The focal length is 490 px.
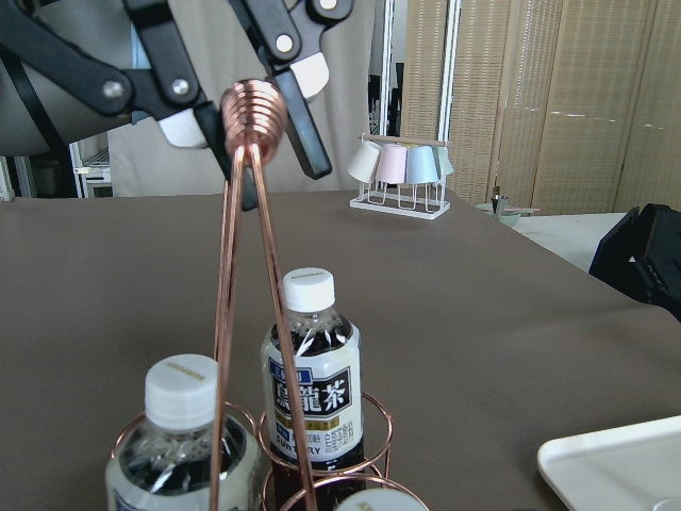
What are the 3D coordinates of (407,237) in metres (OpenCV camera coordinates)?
(0.138, -0.034, 1.041)

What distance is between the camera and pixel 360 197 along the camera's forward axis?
4.273ft

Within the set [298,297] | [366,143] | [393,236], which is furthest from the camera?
[366,143]

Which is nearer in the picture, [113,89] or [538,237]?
[113,89]

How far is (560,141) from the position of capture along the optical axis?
2158mm

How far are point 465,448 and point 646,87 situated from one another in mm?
2235

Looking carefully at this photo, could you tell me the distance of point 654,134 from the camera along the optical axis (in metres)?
2.189

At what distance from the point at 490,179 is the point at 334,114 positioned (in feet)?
2.173

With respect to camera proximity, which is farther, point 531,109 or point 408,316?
point 531,109

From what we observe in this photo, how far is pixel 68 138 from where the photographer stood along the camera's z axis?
241mm

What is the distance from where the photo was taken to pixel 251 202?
0.567 feet

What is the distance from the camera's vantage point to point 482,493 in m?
0.412

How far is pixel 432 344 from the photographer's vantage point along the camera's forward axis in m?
0.638

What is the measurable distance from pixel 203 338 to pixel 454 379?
1.054ft

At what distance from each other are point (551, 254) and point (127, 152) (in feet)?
5.232

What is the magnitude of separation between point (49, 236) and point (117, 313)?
42.9 centimetres

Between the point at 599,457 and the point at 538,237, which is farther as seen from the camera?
the point at 538,237

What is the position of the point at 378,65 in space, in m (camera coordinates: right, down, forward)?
(0.149, -0.768, 2.006)

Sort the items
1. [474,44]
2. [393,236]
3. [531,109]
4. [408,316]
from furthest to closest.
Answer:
[531,109], [474,44], [393,236], [408,316]

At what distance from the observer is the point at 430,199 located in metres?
1.288

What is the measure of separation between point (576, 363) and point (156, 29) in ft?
1.970

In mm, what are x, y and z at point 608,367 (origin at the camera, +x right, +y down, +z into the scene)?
(320, 137, 590)

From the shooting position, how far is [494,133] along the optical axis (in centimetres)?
188.3
